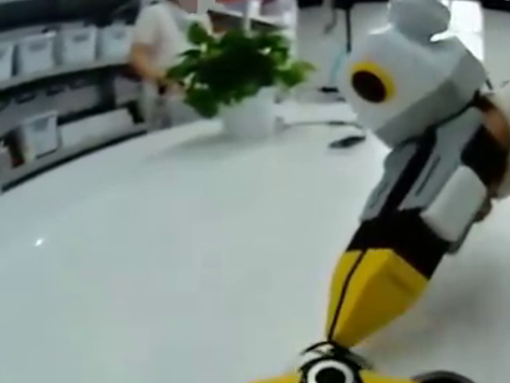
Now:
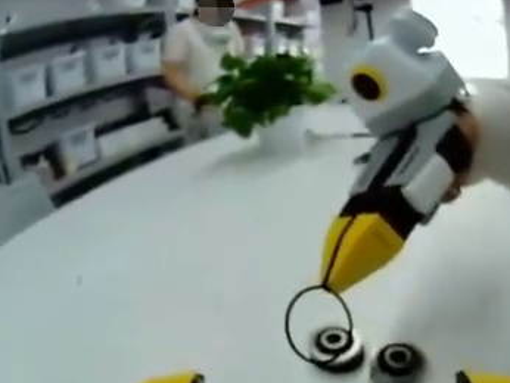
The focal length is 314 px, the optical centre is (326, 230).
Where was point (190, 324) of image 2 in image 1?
[102, 337]
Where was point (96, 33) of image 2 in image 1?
[69, 16]
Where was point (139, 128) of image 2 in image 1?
[103, 119]
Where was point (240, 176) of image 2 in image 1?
[198, 158]
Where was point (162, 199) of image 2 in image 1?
[107, 181]
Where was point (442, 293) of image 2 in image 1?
[469, 299]
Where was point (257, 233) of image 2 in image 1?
[208, 217]
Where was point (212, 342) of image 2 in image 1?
[127, 368]
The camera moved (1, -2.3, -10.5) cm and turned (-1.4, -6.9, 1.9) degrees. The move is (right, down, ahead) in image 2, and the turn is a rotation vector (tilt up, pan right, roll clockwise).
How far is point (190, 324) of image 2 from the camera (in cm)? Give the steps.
Same point in image 1: (102, 337)
Lens distortion: too large to triangulate
Depth by eye ≈ 28.4 cm
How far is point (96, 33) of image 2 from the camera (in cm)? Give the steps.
Same point in image 1: (69, 16)
Lens distortion: too large to triangulate
Depth by eye ≈ 159.1 cm
